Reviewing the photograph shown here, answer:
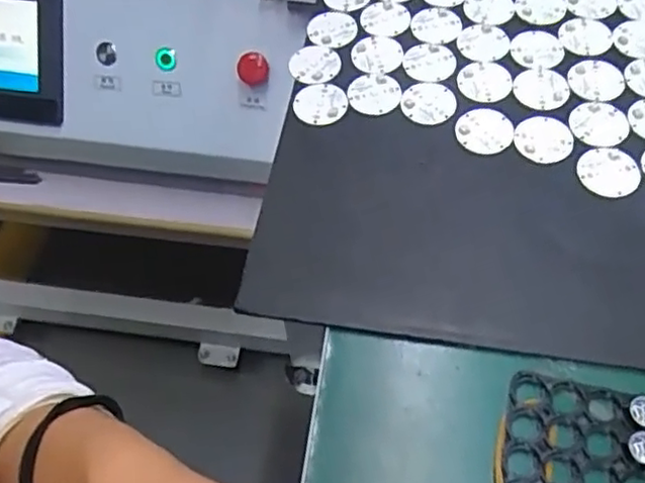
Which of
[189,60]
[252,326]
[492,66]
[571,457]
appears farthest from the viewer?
[252,326]

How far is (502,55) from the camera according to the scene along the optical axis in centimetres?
50.6

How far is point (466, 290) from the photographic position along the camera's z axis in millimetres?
415

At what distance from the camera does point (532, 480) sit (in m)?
0.351

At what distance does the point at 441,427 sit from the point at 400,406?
0.98 inches

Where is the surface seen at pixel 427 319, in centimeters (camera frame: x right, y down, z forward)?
(6.3, 4.7, 40.3)

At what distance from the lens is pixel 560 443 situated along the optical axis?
0.360 meters

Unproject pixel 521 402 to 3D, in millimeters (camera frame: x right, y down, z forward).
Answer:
(110, 89, 372)

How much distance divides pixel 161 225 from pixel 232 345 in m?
0.358

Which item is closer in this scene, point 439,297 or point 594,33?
point 439,297

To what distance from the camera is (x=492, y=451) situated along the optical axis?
361 millimetres

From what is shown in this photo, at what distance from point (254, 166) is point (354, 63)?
18.8 cm

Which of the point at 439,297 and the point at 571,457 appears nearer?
the point at 571,457

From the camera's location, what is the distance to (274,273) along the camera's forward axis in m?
0.420

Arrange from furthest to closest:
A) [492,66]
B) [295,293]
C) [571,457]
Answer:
[492,66] → [295,293] → [571,457]

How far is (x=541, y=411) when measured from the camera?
1.206 ft

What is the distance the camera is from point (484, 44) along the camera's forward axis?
51.2cm

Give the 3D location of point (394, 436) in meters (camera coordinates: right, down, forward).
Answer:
(0.040, 0.107, 0.371)

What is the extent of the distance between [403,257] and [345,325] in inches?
2.35

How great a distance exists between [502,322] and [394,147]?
0.474 feet

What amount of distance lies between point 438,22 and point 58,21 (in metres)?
0.373

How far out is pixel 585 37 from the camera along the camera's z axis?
0.510m

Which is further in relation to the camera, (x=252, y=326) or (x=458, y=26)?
(x=252, y=326)
